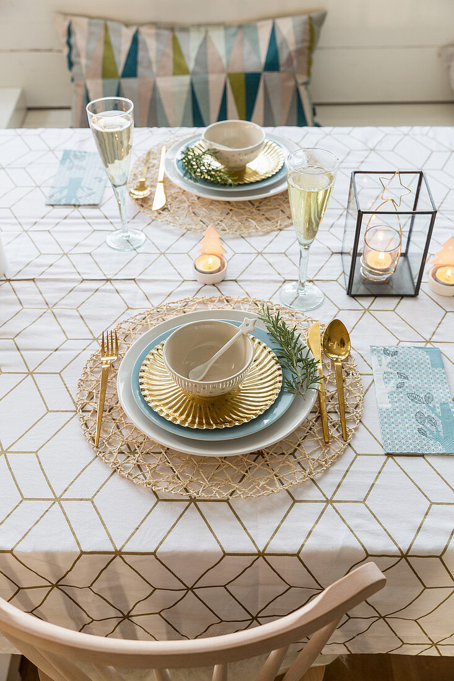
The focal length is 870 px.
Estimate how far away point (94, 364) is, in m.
1.21
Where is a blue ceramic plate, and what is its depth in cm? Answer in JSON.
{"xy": [214, 433], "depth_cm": 108.0}
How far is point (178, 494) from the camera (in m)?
1.05
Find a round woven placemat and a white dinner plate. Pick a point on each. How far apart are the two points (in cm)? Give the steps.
Round woven placemat: at (226, 469), depth ≈ 107.5 cm
White dinner plate: at (202, 444), depth ≈ 108.0 cm
Gap in the image plane ≈ 4.2 cm
Depth gap = 108.0 - 107.5 = 0.5 cm
Distance = sqrt(gap in the image plane^2 + depth gap^2) = sqrt(4.2^2 + 0.5^2) = 4.2 cm
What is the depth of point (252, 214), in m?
1.49
